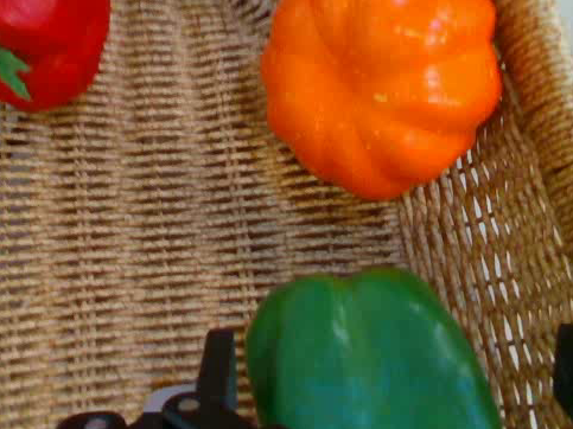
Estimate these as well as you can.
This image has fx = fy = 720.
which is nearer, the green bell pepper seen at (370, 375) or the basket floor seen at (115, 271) The green bell pepper is nearer the lens.
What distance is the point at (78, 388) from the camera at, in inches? I'd estimate 9.7 in.
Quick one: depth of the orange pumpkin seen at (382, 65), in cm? 22.2 cm from the camera.
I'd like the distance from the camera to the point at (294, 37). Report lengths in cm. 23.5 cm from the camera.
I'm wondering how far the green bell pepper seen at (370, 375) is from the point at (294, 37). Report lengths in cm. It's about 11.2 cm.
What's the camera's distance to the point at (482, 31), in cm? 22.6 cm from the camera.
